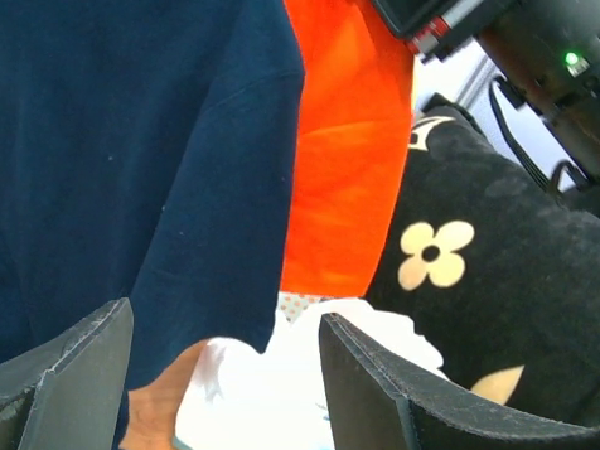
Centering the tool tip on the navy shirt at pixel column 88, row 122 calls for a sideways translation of 97 mm left.
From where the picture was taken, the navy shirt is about 332 mm away.
